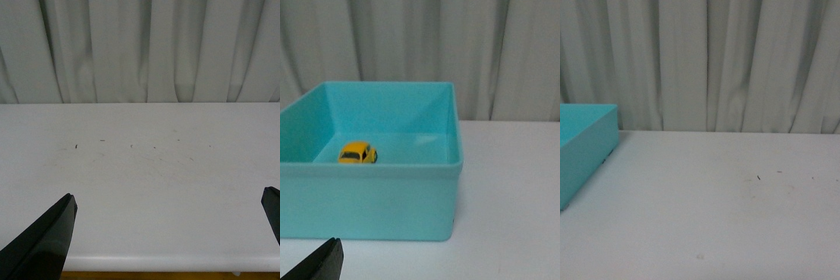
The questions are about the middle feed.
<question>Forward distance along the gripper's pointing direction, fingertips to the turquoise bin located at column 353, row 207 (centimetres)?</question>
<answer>about 18.7 centimetres</answer>
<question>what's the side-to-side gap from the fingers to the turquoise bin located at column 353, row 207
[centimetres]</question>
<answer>left 9.3 centimetres</answer>
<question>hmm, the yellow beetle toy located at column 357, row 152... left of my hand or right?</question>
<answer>left</answer>
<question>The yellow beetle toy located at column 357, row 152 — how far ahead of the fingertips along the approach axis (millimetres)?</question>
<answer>about 351 millimetres</answer>
